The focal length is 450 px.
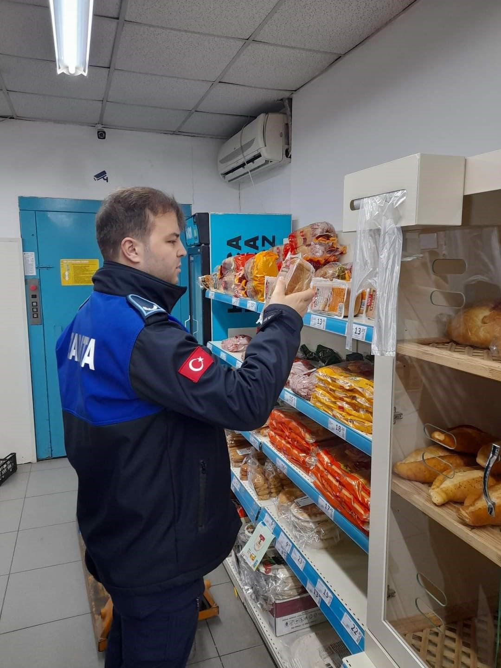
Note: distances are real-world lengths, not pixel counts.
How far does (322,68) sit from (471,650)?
9.66 feet

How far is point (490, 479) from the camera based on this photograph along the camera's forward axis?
1.09 meters

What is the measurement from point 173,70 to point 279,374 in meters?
2.39

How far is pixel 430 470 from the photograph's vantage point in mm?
1190

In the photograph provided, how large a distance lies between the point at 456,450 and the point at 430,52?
1.74m

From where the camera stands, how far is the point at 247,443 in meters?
3.18

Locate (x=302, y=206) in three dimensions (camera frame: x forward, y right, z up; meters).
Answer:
(3.23, 0.37, 0.91)

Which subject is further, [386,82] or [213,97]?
[213,97]

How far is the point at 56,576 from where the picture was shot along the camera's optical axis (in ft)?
9.27

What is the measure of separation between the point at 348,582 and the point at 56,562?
6.87ft

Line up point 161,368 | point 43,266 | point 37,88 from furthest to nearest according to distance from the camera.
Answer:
1. point 43,266
2. point 37,88
3. point 161,368

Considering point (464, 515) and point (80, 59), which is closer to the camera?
point (464, 515)

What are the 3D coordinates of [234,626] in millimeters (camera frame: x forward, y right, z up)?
(2385, -84, -1544)

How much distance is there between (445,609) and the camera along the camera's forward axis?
130 centimetres

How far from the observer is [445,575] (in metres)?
1.30

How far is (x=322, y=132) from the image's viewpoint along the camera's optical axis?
292 cm

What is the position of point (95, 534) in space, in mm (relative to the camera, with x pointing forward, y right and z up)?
(1502, -515, -666)

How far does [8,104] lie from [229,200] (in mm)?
2114

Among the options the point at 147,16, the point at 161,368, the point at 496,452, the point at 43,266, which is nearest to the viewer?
the point at 496,452

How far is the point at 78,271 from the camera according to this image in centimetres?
446

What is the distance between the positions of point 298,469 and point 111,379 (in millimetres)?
1097

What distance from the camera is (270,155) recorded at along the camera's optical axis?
3.47m
